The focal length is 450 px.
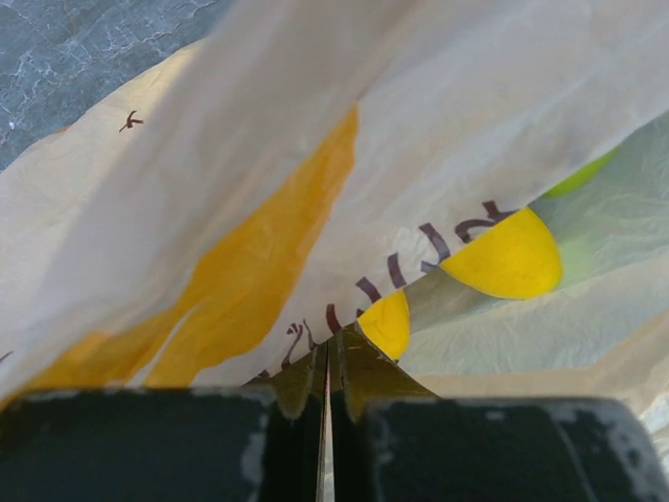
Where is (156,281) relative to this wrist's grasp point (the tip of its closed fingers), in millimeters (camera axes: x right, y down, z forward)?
(-59, -9, 5)

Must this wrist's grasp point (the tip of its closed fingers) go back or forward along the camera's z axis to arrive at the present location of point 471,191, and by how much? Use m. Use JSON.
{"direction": "back", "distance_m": 0.021}

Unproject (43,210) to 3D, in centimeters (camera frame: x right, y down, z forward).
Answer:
(-10.5, -1.5, 16.2)

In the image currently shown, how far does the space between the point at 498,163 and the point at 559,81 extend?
0.03 metres

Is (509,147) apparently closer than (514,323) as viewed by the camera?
Yes

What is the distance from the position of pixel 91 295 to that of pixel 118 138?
0.193ft

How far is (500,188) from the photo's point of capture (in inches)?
5.06

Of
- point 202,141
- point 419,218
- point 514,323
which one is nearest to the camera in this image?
point 419,218

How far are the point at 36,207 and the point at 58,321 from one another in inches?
1.68

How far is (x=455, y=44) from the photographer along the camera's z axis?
0.419 ft

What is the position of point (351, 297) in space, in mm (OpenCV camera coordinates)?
(5, 12, 120)

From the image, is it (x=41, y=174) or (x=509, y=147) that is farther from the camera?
(x=41, y=174)

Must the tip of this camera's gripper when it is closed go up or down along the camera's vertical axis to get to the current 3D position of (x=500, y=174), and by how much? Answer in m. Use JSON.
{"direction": "up", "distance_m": 0.041}

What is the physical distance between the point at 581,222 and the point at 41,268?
10.05 inches

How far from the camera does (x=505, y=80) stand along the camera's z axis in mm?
128

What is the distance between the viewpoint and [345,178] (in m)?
0.13

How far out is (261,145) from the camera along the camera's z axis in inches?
6.02

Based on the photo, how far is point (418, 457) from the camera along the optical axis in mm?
30

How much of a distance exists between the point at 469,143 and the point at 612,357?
0.585 feet

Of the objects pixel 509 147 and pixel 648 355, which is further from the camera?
pixel 648 355

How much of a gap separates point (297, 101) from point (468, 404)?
135mm

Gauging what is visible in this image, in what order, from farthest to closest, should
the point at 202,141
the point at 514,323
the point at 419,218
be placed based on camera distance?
the point at 514,323
the point at 202,141
the point at 419,218

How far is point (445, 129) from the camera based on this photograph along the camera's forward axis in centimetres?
12.9

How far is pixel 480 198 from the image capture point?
0.13 metres

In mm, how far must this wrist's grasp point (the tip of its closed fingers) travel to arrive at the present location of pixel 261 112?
70

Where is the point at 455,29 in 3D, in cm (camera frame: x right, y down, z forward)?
(3.4, -6.2, 12.7)

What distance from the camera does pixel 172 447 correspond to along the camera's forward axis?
0.101ft
